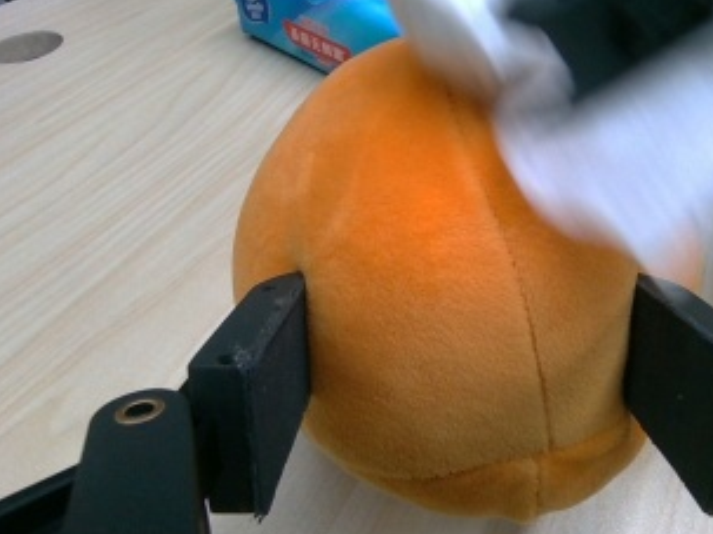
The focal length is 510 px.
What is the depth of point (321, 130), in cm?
9.4
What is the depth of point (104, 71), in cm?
33.3
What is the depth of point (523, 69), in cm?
8.8
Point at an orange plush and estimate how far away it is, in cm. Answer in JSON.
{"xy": [469, 306], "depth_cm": 7.9}
